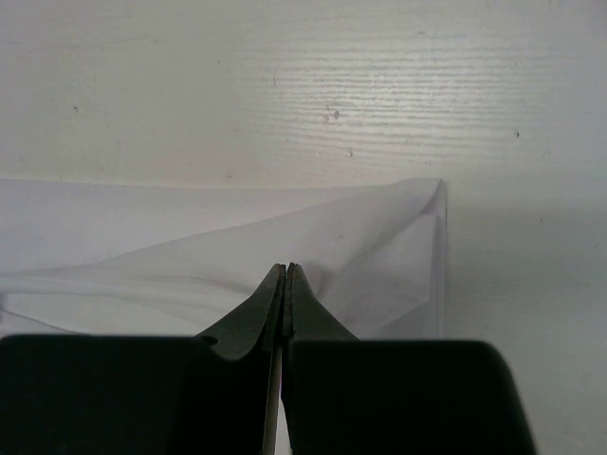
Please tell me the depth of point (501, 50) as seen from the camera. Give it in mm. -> The distance from the camera to point (501, 50) is 173 millimeters.
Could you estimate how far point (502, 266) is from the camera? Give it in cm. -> In camera coordinates, point (502, 266) has a depth of 18.9 centimeters.
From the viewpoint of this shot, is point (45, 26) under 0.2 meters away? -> No
